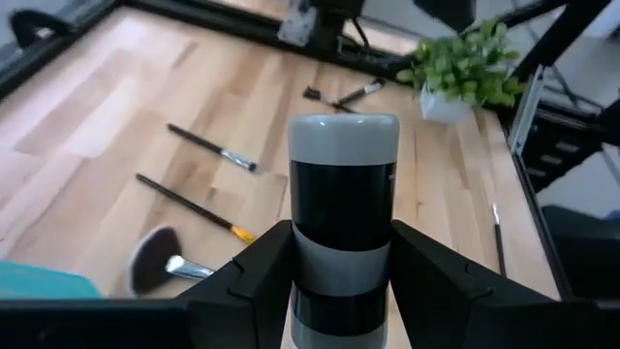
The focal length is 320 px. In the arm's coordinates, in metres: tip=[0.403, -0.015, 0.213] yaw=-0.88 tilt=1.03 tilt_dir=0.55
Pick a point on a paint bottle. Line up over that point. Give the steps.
Paint bottle: at (345, 218)
Spot straight below the gripper: (341, 232)
Offset right in the image: about -0.006 m
Offset up in the image: about -0.009 m (as if seen from straight overhead; perspective puts the point's pixel above the landing spot)
Image right, in the arm's axes = (cos(yaw), sin(yaw)) = (cos(-0.88), sin(-0.88)) = (0.637, -0.771)
Image up, in the arm's axes = (-sin(yaw), cos(yaw)) = (0.771, 0.637)
Move = offset right * image right + offset up * image up = -0.006 * (0.637, -0.771) + (-0.009) * (0.771, 0.637) = (-0.011, -0.001) m
Goal = tip + move = (0.403, -0.015) + (-0.011, -0.001) = (0.392, -0.016) m
Length of the move = sqrt((-0.011)^2 + (-0.001)^2) = 0.011 m
Lined up already (within 0.02 m)? 0.011 < 0.02, so yes
